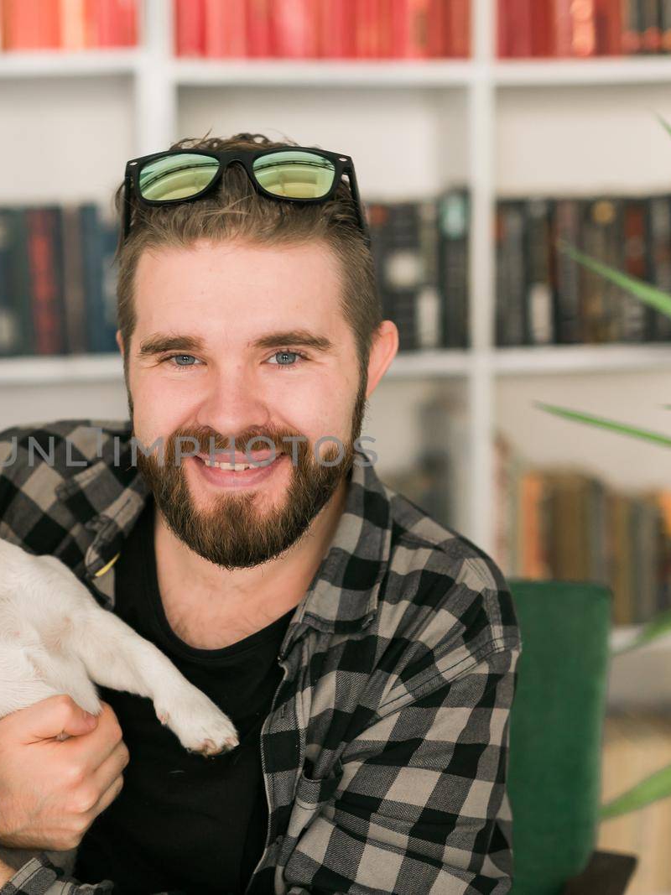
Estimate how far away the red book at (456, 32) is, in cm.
210.2
